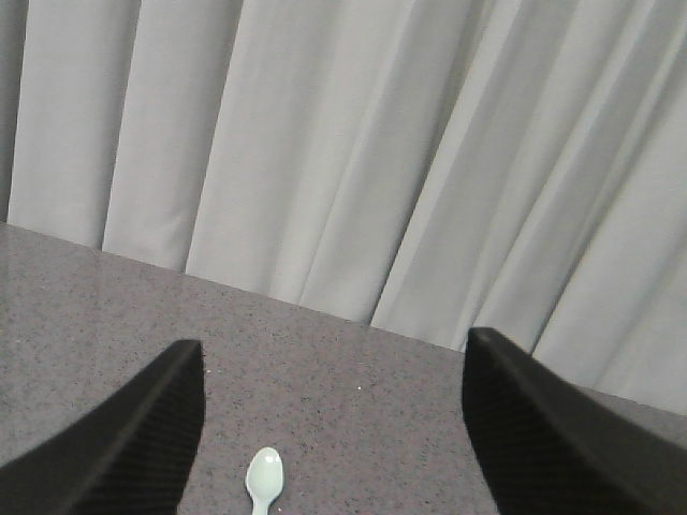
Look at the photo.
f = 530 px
The spoon closer than 300 mm to the fingertips? (Y/N)
N
